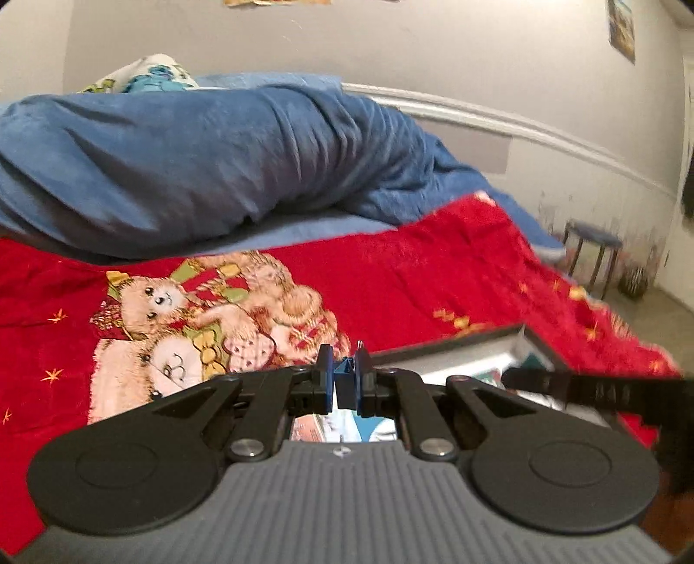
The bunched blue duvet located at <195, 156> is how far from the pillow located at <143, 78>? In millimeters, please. approx. 446 millimeters
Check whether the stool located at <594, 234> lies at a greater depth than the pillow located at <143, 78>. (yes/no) yes
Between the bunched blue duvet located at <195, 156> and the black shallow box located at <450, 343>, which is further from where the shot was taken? the bunched blue duvet
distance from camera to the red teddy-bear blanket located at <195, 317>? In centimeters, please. approx. 35.4 centimeters
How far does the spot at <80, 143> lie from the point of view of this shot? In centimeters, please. approx. 34.4 centimeters
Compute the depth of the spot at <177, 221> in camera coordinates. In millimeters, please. approx. 474 millimeters
